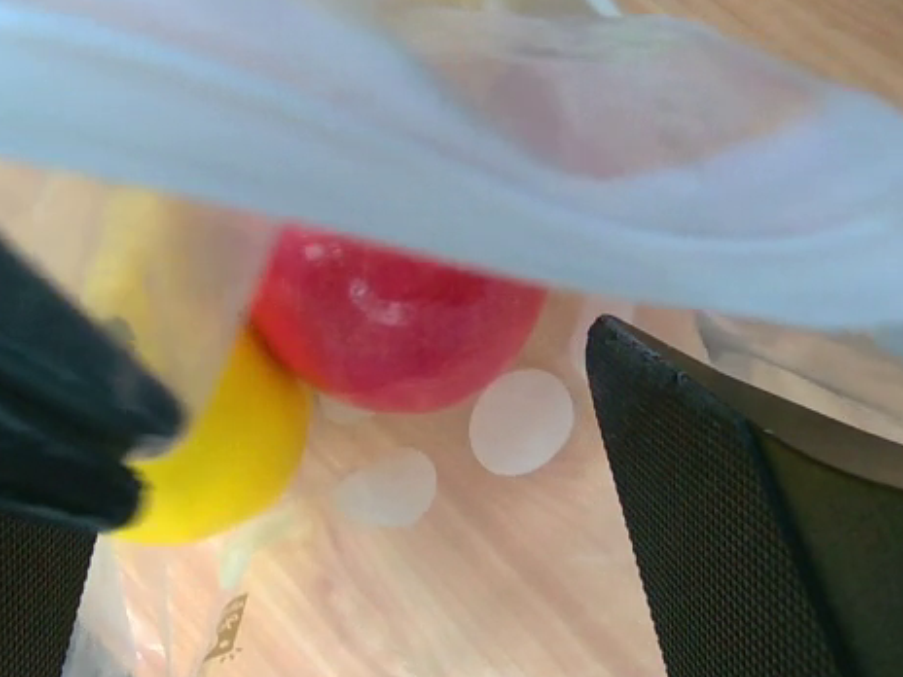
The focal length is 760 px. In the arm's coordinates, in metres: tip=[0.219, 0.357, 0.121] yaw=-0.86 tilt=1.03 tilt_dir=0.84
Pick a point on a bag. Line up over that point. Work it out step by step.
Bag: at (541, 131)
Where the gripper would land: (361, 346)
Gap right in the image ≈ 0.039 m
Gap up in the image ≈ 0.067 m
Image right, in the arm's axes = (cos(yaw), sin(yaw)) = (cos(-0.86), sin(-0.86)) = (0.652, -0.758)
Image up, in the arm's axes = (-sin(yaw), cos(yaw)) = (0.758, 0.652)
Move = gap right · image right + gap up · image up = 0.039 · (0.652, -0.758) + 0.067 · (0.758, 0.652) = (0.076, 0.014) m
Target = tip + move = (0.219, 0.357) + (0.076, 0.014) = (0.295, 0.371) m
Distance to move = √(0.076² + 0.014²) = 0.077 m
Lined up before moving (within 0.02 m)? 0.077 ≥ 0.02, so no
